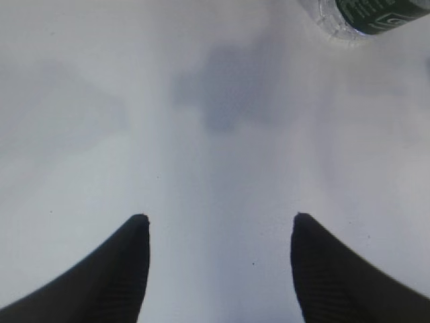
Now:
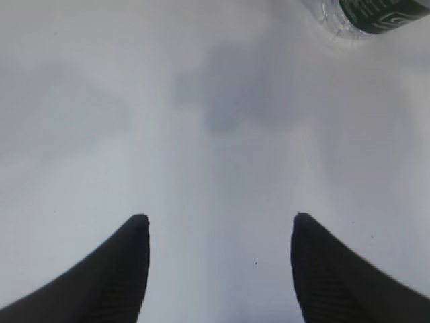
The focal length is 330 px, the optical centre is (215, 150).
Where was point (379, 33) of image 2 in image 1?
[377, 33]
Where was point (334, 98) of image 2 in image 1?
[331, 98]
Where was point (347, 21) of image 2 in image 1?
[344, 22]
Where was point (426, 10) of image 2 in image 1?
[422, 11]
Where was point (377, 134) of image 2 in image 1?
[374, 135]
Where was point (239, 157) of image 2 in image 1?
[237, 158]
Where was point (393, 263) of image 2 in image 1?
[391, 263]
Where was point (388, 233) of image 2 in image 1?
[386, 233]
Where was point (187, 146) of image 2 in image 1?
[185, 146]
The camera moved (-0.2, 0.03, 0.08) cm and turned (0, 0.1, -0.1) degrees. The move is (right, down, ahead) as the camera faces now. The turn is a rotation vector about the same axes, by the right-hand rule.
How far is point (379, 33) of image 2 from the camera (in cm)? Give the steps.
Match in image 1: (377, 33)
Lens distortion: small
Corrected for the turn = (377, 33) rotated by (0, -0.1, 0.1) degrees = (376, 33)
Shift in x = 376 - 379 = -3 px, too small to triangulate
Depth by eye ≈ 23.7 cm
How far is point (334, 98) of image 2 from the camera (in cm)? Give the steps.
Match in image 1: (331, 98)
Lens distortion: small
Corrected for the turn = (331, 98) rotated by (0, -0.1, 0.1) degrees = (330, 98)
Shift in x = 330 - 334 = -4 px, too small to triangulate
Depth by eye ≈ 26.6 cm
